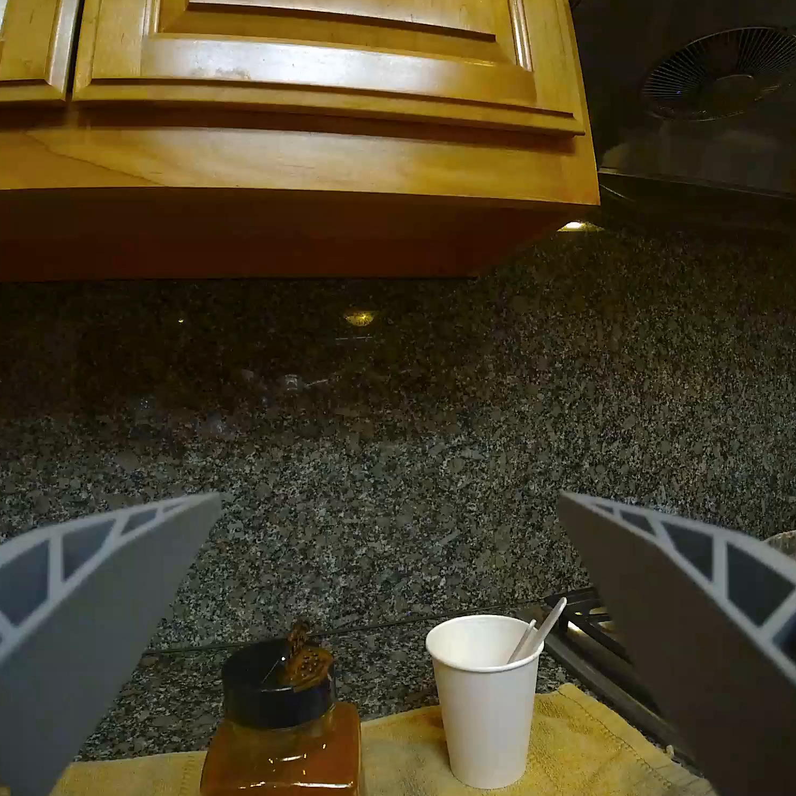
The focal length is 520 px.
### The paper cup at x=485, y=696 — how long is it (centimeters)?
12.6 cm.

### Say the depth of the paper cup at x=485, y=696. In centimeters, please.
33.8 cm.

